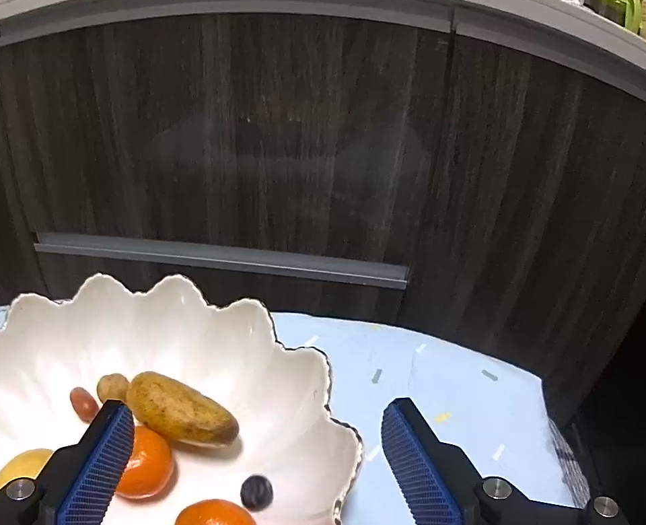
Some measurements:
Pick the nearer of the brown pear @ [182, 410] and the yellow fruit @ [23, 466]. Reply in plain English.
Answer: Weighing the brown pear @ [182, 410] against the yellow fruit @ [23, 466] for camera distance, the nearer is the yellow fruit.
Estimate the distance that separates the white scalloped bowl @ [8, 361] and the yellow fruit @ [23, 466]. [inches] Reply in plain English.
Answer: The yellow fruit @ [23, 466] lies at a distance from the white scalloped bowl @ [8, 361] of about 4.3 inches.
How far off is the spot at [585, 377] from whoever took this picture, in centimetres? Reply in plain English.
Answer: In this image, the depth of the spot at [585, 377] is roughly 62.7 centimetres.
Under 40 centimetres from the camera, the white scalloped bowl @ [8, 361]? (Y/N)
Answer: Y
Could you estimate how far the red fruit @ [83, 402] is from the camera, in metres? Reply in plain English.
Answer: The distance from the camera to the red fruit @ [83, 402] is 0.241 metres.
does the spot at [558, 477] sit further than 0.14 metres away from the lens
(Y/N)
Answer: Y
